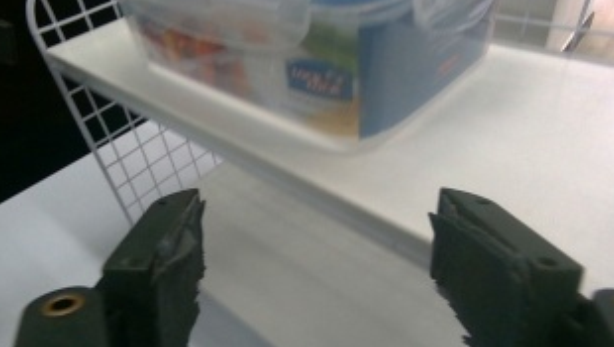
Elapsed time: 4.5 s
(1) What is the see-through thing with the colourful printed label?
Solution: It is a plastic container.
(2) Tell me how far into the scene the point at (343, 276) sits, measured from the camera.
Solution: ~35.8cm
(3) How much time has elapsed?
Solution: 4.5 s
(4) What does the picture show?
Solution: A gripper with two dark jaws faces a white shelf with wire mesh sides, on which a clear plastic container with a printed label sits.
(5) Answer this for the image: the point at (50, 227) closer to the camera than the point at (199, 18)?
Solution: no
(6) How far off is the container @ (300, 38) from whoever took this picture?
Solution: ~15.6cm
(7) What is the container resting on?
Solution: It is resting on a white shelf.
